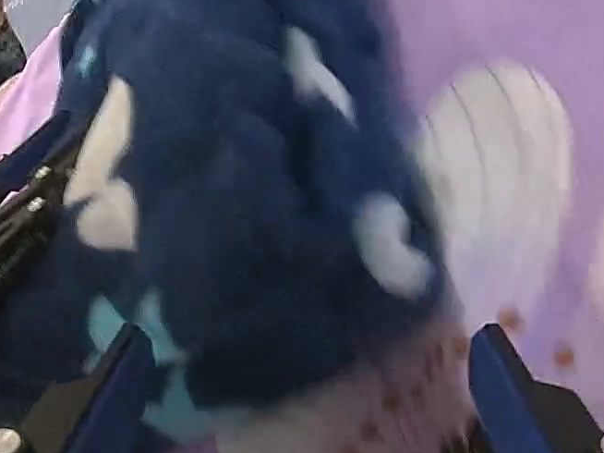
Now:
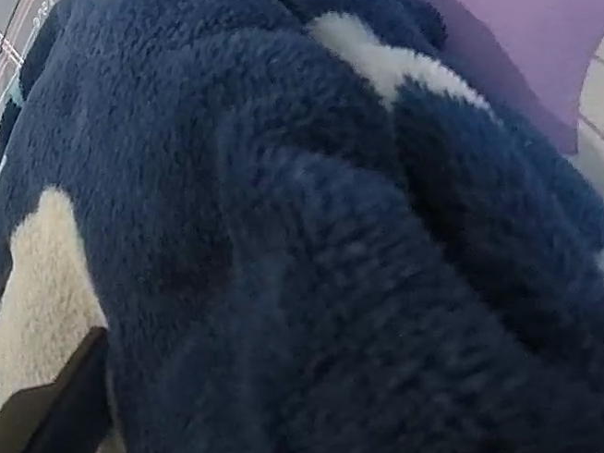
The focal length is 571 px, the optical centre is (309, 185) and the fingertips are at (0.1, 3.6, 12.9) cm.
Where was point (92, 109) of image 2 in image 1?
[154, 46]
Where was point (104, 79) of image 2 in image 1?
[164, 22]
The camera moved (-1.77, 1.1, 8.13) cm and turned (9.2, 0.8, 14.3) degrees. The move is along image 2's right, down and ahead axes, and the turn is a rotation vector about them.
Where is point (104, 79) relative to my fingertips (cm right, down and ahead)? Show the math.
Same point in image 1: (164, 22)
Lens distortion: significant, but it mostly cancels in the depth
With the camera's turn undone = (164, 22) rotated by (-9.2, -0.8, -14.3) degrees = (136, 157)
Shift in y = 157 - 79 = 78 px
Pixels from centre = 157 - 185 = -28 px
Depth = (focal length * move down - pixels from centre * move ahead) / shift = (571 * 1.1 - (-28) * 8.13) / 78 = (628.1 - (-227.64)) / 78 = 855.74 / 78 = 11.0 cm
Right of the camera ~ -4.2 cm
Down from the camera ~ -2.2 cm
From the fingertips = (right, down, depth) - fingertips = (-4.2, -2.2, 11.0) - (0.1, 3.6, 12.9) = (-4.3, -5.8, -1.9) cm
Is that point where the fingertips would close? no
